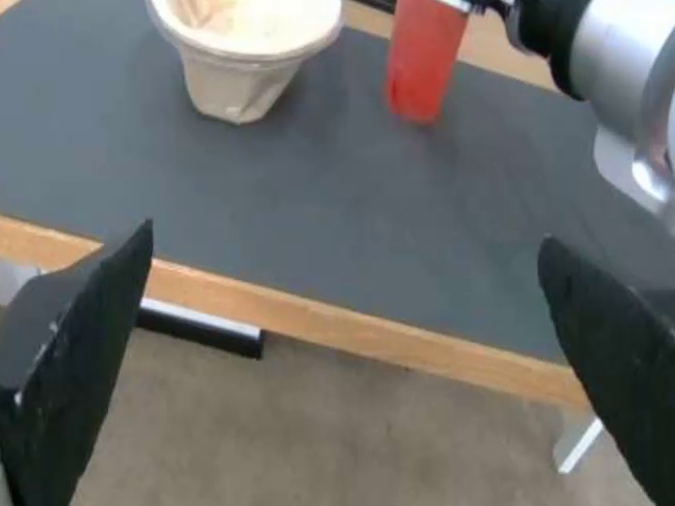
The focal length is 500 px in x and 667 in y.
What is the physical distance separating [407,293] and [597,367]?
217 mm

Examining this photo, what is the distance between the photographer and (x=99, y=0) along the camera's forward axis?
478mm

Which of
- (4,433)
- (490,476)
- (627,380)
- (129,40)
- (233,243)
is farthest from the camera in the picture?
(490,476)

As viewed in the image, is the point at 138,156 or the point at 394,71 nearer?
the point at 138,156

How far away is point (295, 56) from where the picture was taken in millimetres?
350

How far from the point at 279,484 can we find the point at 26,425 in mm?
1088

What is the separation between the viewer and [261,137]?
15.63 inches

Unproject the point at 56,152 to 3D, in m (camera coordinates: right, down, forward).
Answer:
(-0.186, -0.050, 0.318)

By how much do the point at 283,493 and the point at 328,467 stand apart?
116 mm

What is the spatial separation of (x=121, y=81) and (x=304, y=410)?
3.058 feet

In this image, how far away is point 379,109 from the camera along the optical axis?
48.1 centimetres

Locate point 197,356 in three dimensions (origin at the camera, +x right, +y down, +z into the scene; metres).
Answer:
(-0.362, 0.199, 1.262)

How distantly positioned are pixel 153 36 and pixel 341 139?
19.4cm

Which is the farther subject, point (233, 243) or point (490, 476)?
point (490, 476)

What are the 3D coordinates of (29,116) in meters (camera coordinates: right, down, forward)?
(-0.214, -0.071, 0.333)

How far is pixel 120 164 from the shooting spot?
0.328 metres

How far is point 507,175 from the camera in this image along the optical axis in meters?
0.465

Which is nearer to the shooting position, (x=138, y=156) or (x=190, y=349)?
(x=138, y=156)

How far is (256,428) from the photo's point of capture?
1.171 meters

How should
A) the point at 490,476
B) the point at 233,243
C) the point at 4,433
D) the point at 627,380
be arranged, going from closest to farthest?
the point at 4,433
the point at 627,380
the point at 233,243
the point at 490,476

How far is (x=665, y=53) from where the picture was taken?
26.0cm

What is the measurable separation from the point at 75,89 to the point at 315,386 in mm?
993

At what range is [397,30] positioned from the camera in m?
0.459
